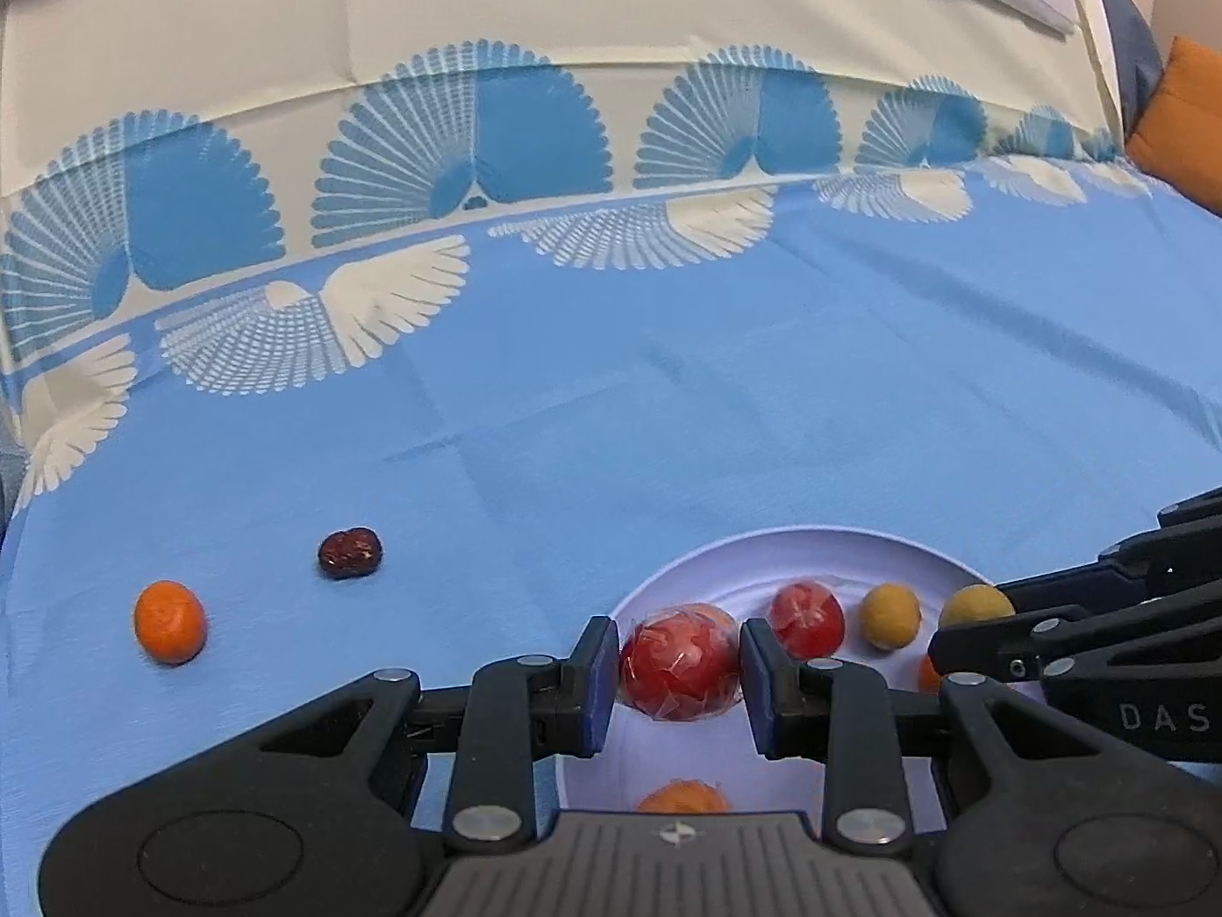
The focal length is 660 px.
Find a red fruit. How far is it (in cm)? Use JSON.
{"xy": [680, 662], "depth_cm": 13.9}
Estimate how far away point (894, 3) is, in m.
0.613
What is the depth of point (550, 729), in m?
0.102
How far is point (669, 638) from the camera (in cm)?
14.2
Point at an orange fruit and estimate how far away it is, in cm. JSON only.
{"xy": [167, 619], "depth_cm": 21.8}
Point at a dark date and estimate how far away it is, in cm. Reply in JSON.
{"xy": [353, 552], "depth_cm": 27.5}
